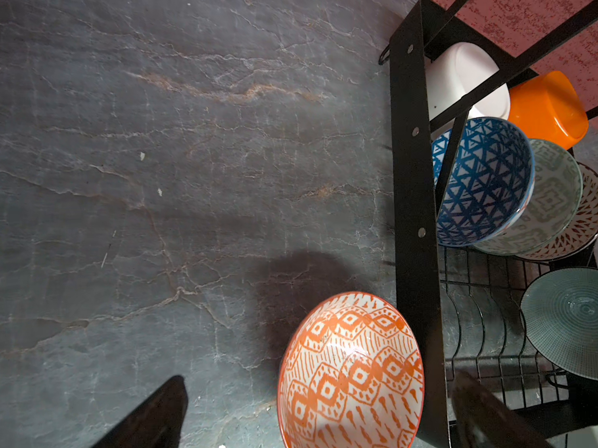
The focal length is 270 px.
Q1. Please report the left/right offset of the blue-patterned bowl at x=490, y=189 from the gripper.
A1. 18.1 centimeters to the right

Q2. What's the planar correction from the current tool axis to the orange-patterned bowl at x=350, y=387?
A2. 2.8 centimeters to the right; 12.0 centimeters down

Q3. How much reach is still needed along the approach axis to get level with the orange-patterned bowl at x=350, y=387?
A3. 8.7 centimeters

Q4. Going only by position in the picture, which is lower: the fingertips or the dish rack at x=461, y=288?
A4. The fingertips

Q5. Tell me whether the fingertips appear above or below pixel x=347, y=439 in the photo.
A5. Above

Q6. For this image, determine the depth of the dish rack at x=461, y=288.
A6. 29.9 centimeters

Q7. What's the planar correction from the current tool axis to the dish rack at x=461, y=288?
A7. 16.1 centimeters to the right; 9.5 centimeters down

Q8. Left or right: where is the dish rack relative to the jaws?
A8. Right

